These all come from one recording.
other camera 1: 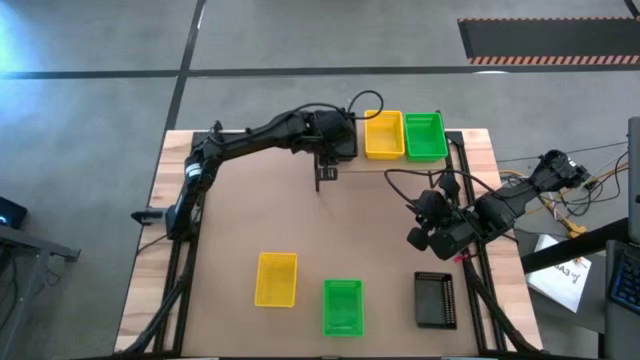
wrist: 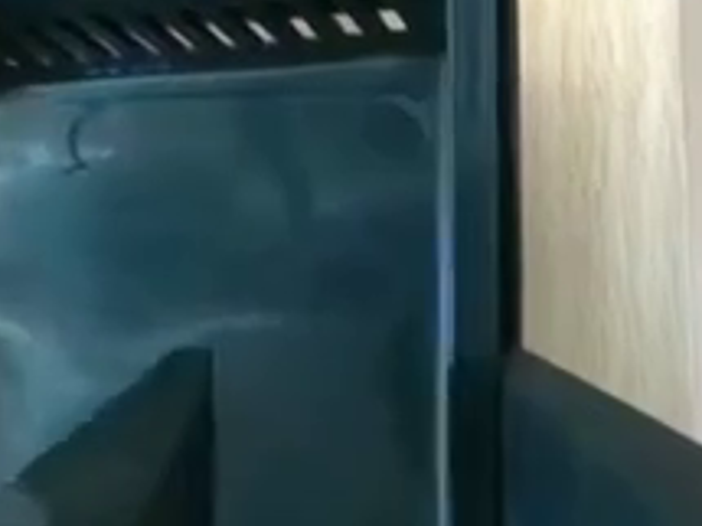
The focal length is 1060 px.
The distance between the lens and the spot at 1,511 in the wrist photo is 7.0 centimeters.
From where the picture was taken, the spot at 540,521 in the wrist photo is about 9.3 centimeters away.
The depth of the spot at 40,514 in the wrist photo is 6.9 centimeters.
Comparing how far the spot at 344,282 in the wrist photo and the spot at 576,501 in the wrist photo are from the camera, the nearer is the spot at 576,501 in the wrist photo.
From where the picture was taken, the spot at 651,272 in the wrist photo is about 16.3 centimeters away.
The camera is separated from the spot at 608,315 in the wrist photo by 16.4 centimeters.
